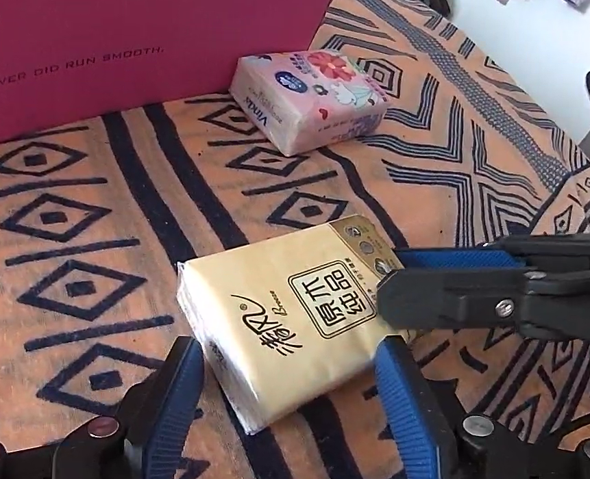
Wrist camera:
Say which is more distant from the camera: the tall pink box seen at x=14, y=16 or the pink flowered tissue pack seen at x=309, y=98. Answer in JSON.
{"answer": "pink flowered tissue pack"}
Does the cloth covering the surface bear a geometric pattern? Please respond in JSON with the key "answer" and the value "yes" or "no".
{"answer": "yes"}
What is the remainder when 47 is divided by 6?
The remainder when 47 is divided by 6 is 5.
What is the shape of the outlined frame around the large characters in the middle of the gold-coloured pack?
The outlined frame is approximately square with rounded corners.
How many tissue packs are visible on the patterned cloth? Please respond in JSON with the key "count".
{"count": 2}
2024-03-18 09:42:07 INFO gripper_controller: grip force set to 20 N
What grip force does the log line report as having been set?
The log line reports a grip force of 20 N.
